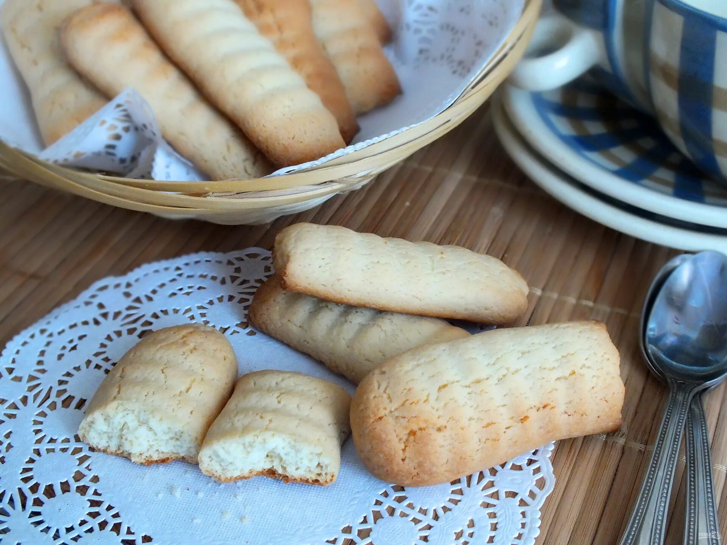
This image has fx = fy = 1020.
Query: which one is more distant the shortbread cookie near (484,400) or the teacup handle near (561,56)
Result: the teacup handle
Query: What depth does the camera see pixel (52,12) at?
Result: roughly 0.395 m
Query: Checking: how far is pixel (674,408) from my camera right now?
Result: roughly 0.323 m
